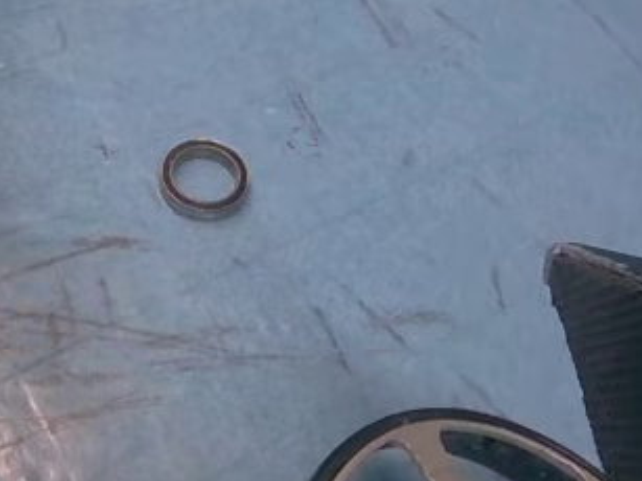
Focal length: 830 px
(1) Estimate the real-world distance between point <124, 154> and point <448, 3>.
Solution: A straight line from point <124, 154> to point <448, 3> would be 11.4 cm long.
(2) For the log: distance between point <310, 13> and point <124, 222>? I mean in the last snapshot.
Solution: Going straight from point <310, 13> to point <124, 222> covers 8.9 cm.
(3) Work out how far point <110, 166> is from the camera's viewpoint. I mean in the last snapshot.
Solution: From where the picture was taken, point <110, 166> is about 18.5 cm away.
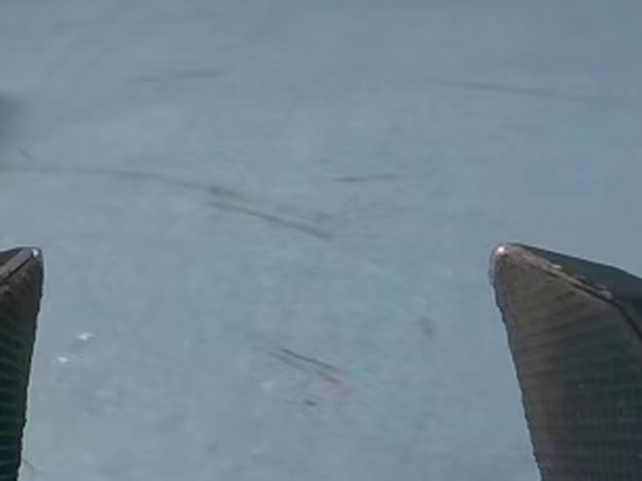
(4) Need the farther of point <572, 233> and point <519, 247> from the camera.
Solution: In terms of distance to the camera, between point <572, 233> and point <519, 247> the larger belongs to point <572, 233>.
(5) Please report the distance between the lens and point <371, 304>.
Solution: In this image, the depth of point <371, 304> is roughly 19.2 cm.
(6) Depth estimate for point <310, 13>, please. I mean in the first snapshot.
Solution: The distance between the camera and point <310, 13> comes out to 23.1 cm.
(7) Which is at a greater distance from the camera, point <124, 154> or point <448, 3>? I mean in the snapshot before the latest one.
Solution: Seen from the camera, of point <124, 154> and point <448, 3> the further one is point <448, 3>.
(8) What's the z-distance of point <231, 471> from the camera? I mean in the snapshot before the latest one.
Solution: The estimated depth of point <231, 471> from the camera is 15.6 cm.
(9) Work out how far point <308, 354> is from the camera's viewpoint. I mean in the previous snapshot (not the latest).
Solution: Point <308, 354> lies at roughly 17.4 cm from the camera.
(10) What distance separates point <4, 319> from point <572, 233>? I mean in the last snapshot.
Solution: Measured in 3D, the distance from point <4, 319> to point <572, 233> is 14.2 cm.
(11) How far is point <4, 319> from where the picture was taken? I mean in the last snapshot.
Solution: Along the camera's viewing axis, point <4, 319> is 8.3 cm out.
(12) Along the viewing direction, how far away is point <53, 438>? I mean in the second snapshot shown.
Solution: The camera sees point <53, 438> at a depth of 18.2 cm.
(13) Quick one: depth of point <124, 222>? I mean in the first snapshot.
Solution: From where the picture was taken, point <124, 222> is about 17.8 cm away.
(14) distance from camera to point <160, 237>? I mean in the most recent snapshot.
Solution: Seen from the camera, point <160, 237> lies at a depth of 22.9 cm.
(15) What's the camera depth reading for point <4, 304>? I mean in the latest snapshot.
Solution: Seen from the camera, point <4, 304> lies at a depth of 8.3 cm.
